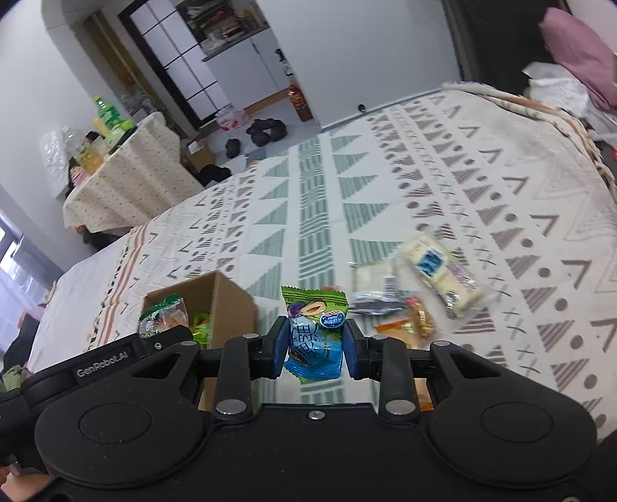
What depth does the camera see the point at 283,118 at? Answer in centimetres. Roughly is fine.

Around 206 cm.

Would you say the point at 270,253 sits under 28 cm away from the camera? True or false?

False.

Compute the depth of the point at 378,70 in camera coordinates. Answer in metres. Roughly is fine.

Around 1.30 m.

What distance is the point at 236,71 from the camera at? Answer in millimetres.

Around 2197 mm.

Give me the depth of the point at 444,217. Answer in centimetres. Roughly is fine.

Around 37 cm.

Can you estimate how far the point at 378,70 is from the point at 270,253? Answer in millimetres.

Around 1358 mm.

